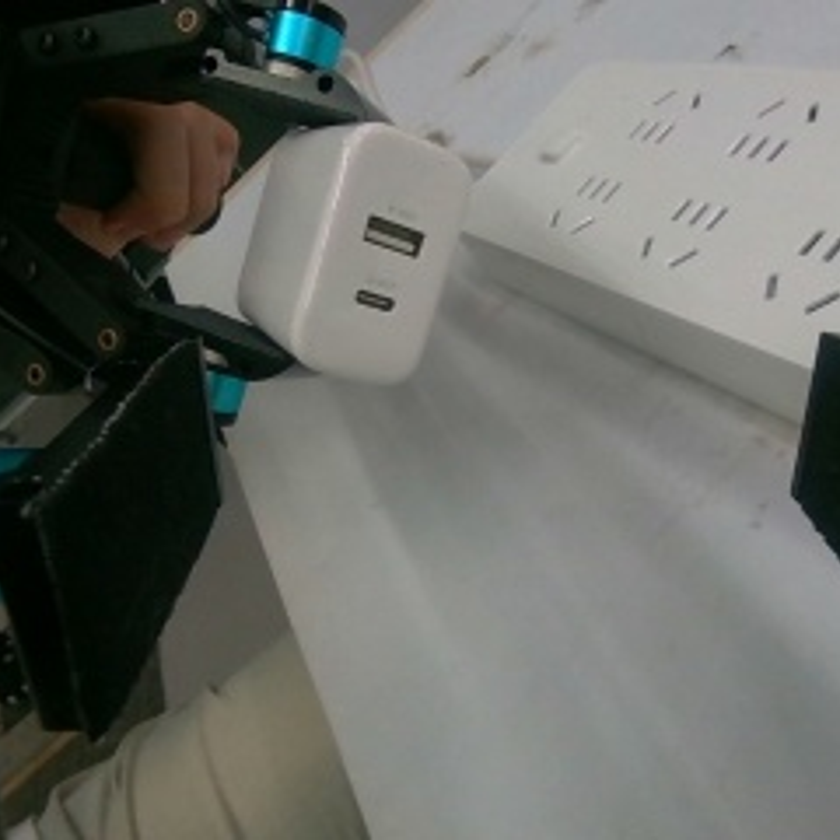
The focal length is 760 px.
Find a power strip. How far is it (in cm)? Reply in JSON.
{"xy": [733, 208], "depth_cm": 19.9}
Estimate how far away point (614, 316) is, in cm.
22.3
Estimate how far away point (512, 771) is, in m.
0.18
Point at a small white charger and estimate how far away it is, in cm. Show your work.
Position in the image: (358, 225)
Edge pixels: (318, 368), (384, 125)
Size in the image = √((384 - 318)² + (368 - 125)²) = 252 px
Physical size ≈ 4.6 cm
Distance from the camera = focal length · physical size / size in the image = 760 · 4.6 / 252 = 13.9 cm
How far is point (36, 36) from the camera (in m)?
0.17
